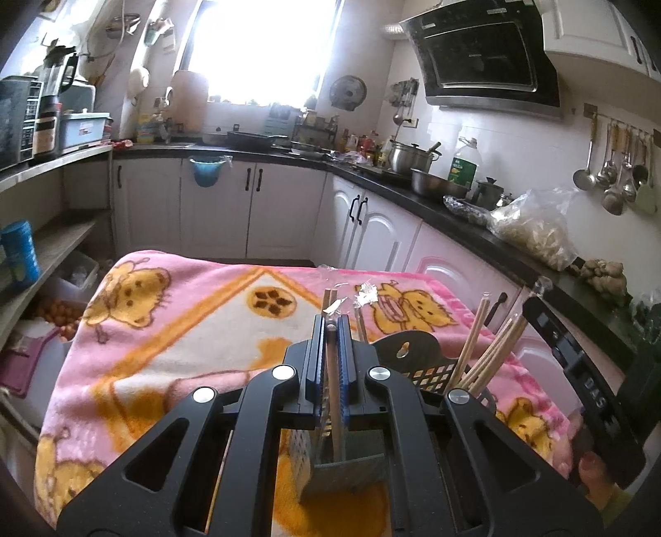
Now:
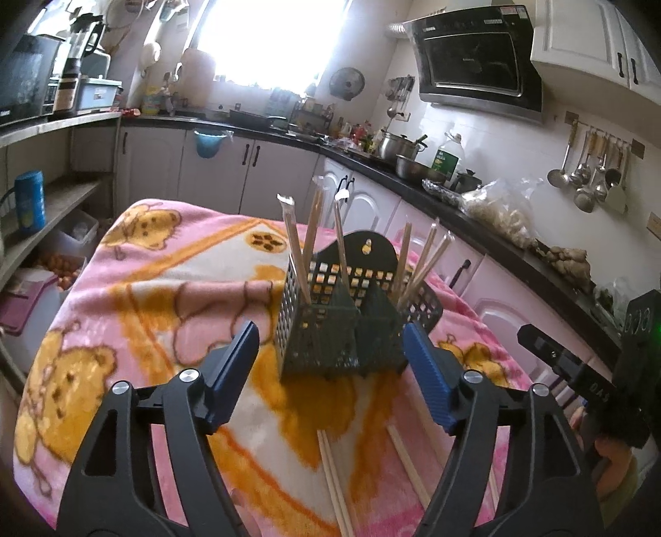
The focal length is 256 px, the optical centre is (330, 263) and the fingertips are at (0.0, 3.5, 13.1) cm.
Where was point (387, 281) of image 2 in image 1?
[440, 373]
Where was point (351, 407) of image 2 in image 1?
[383, 519]
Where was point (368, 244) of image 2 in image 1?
[405, 346]
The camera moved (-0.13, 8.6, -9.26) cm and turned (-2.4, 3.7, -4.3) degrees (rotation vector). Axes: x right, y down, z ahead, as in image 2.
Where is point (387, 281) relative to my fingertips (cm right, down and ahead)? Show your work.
In image 1: (440, 373)
Lens distortion: too large to triangulate
Depth ≈ 32.5 cm
Right of the camera ≈ 7.5 cm
Down from the camera ≈ 2.3 cm
Offset = (right, down, depth) - fingertips = (7.5, 2.3, 32.5) - (0.0, 3.5, 13.1) = (7.5, -1.2, 19.4) cm
Between the fingers? no
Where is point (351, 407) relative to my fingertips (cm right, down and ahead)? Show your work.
In image 1: (383, 519)
Lens distortion: too large to triangulate
Depth ≈ 25.6 cm
Right of the camera ≈ 2.4 cm
Down from the camera ≈ 16.4 cm
Offset = (right, down, depth) - fingertips = (2.4, 16.4, 25.6) - (0.0, 3.5, 13.1) = (2.4, 12.9, 12.5) cm
Between the fingers? no
